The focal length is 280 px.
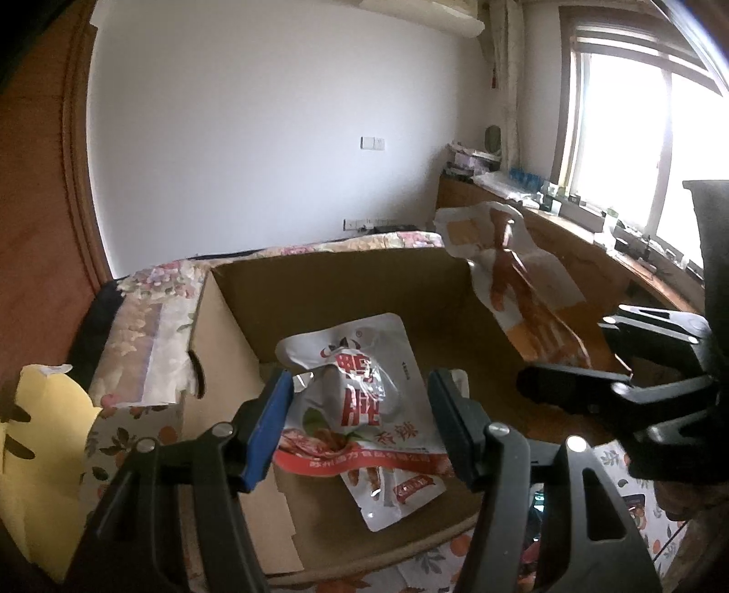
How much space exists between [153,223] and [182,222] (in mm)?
222

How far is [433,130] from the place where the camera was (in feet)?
5.756

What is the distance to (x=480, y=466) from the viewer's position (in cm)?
6.5

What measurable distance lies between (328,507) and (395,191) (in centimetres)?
205.3

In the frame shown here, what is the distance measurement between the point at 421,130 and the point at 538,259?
2.036m

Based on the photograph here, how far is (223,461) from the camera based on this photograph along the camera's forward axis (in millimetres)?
60

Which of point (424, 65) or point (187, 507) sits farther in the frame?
point (424, 65)

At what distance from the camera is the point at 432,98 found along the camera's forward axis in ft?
5.246

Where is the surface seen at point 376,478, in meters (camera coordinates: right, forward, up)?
(0.012, 0.193, -0.141)

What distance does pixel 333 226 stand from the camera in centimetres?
195.6

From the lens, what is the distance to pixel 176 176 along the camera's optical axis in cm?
133.4

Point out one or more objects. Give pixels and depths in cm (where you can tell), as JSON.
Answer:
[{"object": "cluttered wooden counter", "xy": [547, 205], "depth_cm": 137.9}, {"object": "window", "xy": [638, 137]}, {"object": "open cardboard box", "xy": [337, 278], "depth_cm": 27.4}, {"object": "floral cloth", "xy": [137, 319], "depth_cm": 62.6}]

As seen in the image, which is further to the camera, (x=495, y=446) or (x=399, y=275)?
(x=399, y=275)

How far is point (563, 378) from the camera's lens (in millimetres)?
91

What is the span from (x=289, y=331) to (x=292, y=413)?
0.616 feet

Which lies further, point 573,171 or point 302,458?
point 573,171

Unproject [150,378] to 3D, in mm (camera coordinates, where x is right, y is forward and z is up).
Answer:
(-484, 490, -174)

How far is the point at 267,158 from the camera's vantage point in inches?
59.64
